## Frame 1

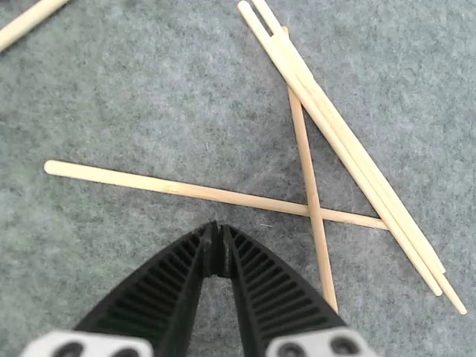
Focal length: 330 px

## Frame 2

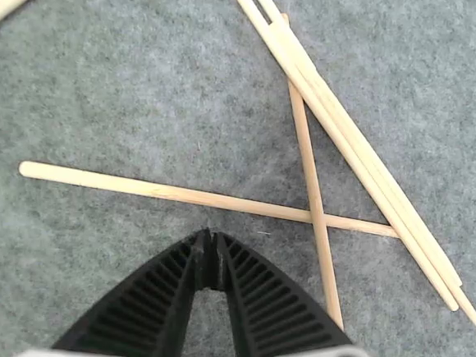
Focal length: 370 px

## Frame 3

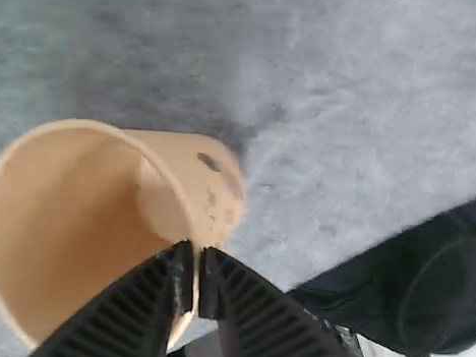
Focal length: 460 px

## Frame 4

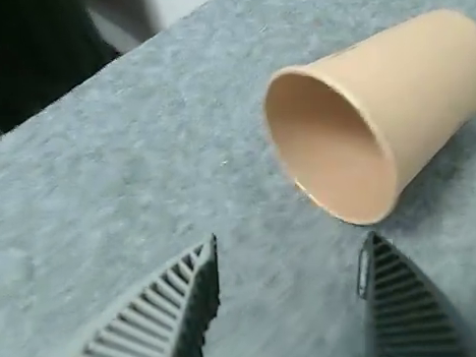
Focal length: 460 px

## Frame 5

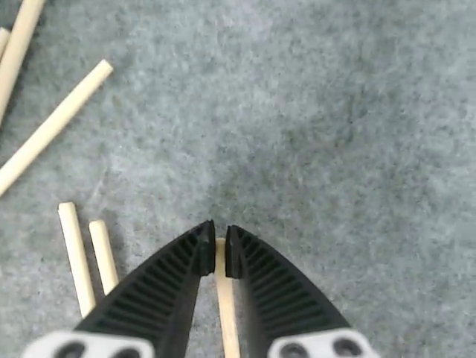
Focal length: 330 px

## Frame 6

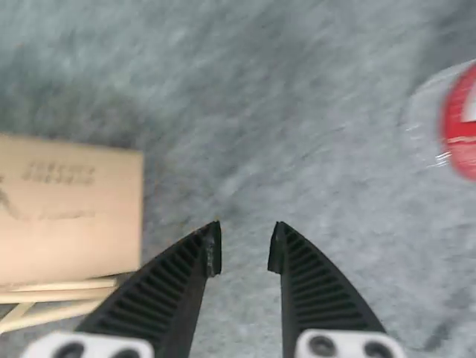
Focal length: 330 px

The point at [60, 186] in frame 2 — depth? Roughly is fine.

That's 138 mm.

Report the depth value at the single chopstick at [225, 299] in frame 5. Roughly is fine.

Estimated at 136 mm.

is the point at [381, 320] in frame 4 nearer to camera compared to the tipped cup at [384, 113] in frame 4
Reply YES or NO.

YES

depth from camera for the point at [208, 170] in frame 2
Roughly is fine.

162 mm, roughly.

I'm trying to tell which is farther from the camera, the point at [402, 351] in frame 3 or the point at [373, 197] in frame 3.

the point at [402, 351] in frame 3

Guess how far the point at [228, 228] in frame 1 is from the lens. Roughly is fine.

Approximately 130 mm.

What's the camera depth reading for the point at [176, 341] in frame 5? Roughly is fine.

Somewhere near 86 mm.

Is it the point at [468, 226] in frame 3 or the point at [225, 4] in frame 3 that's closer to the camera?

It's the point at [225, 4] in frame 3.

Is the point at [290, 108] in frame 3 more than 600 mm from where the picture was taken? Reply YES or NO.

NO

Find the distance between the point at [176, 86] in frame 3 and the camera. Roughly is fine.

I'd estimate 209 mm.

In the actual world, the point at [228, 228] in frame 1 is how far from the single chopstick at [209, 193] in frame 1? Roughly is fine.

About 29 mm.

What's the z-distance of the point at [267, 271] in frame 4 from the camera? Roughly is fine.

Close to 201 mm.

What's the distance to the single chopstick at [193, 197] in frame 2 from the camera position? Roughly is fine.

Somewhere near 154 mm.

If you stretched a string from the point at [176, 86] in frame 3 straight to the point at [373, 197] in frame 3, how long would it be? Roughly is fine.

Estimated: 131 mm.

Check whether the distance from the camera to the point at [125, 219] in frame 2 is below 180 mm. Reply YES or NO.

YES

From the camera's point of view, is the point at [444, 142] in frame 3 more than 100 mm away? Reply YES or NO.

YES

